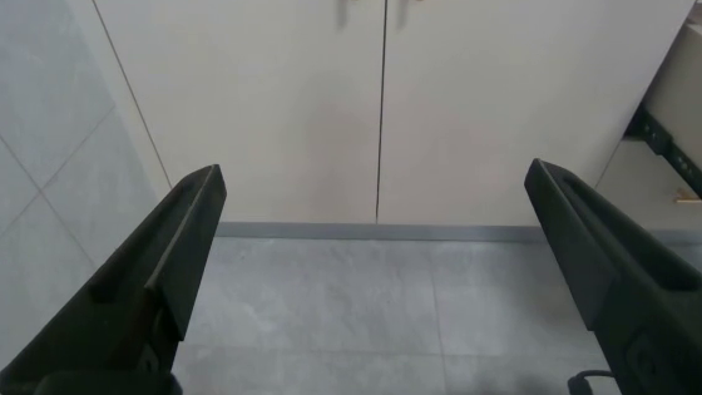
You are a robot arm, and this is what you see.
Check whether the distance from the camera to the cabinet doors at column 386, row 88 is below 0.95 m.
yep
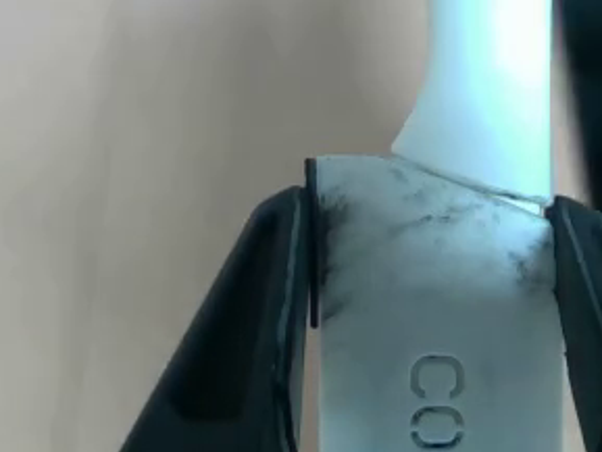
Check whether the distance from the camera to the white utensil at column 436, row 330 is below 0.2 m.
yep
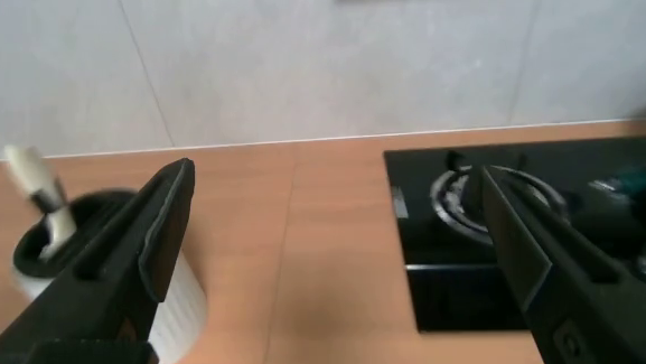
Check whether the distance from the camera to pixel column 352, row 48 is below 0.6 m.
nope
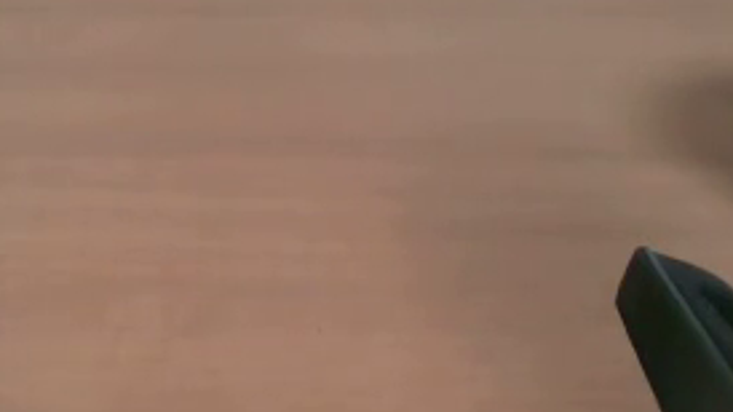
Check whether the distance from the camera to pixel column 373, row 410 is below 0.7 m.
yep
